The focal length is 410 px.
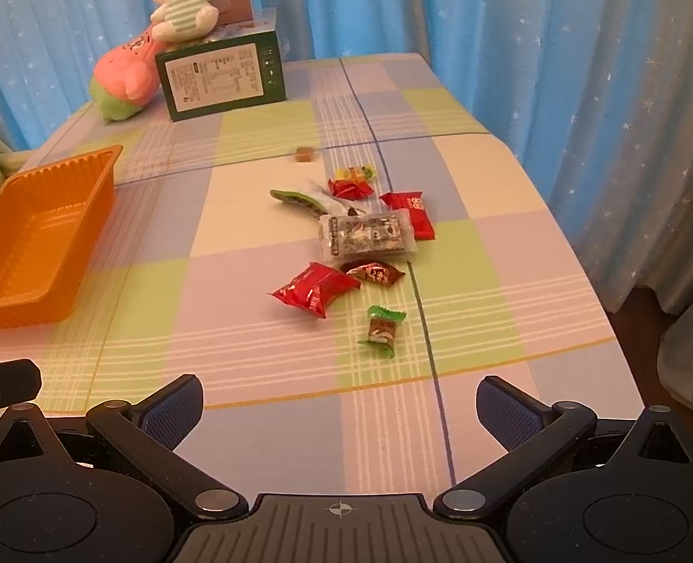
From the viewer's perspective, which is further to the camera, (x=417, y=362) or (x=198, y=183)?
(x=198, y=183)

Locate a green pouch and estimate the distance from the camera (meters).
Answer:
(300, 201), 0.445 meters

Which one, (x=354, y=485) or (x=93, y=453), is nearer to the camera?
(x=93, y=453)

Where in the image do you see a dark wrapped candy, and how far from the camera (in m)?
(373, 272), 0.369 m

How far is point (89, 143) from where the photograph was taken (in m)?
0.646

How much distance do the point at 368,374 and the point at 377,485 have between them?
88 mm

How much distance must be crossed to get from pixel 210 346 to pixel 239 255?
11.0 centimetres

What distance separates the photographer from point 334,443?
283 millimetres

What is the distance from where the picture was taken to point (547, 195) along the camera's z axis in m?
1.122

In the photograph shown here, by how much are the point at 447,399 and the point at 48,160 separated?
0.782 meters

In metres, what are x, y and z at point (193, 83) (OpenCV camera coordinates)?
(-0.252, -0.328, 0.611)

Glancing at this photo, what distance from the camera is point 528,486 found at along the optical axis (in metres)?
0.061

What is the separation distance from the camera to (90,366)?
33.4 centimetres

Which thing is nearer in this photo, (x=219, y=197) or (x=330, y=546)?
(x=330, y=546)

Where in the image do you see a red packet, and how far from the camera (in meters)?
(315, 287), 0.339 meters

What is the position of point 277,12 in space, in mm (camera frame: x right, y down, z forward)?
(-145, -575, 762)

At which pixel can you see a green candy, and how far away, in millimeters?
(381, 331), 329 millimeters

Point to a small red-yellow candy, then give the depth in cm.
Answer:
(353, 180), 47.3 cm

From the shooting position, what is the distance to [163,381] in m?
0.323

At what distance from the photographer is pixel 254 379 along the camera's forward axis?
323 millimetres

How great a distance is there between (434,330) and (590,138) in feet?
3.060

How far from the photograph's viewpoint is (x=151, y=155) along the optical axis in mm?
573
